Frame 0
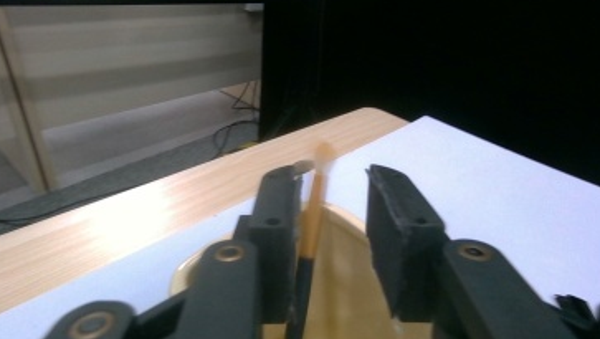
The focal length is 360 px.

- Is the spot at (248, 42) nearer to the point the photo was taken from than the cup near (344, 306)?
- No
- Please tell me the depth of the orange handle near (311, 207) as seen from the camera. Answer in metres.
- 0.16 m
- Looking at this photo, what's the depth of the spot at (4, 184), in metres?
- 1.23 m
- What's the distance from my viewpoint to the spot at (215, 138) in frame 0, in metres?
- 1.83 m
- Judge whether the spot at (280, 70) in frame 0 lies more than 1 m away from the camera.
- Yes
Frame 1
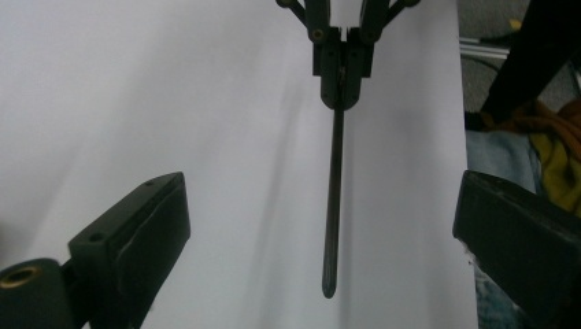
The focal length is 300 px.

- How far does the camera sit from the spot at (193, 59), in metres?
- 0.25 m
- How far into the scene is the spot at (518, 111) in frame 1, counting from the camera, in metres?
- 0.42 m
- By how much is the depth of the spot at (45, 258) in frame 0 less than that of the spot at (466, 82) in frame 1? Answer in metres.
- 0.83 m
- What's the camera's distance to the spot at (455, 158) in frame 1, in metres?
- 0.22 m
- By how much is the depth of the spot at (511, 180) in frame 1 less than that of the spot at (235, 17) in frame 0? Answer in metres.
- 1.30 m
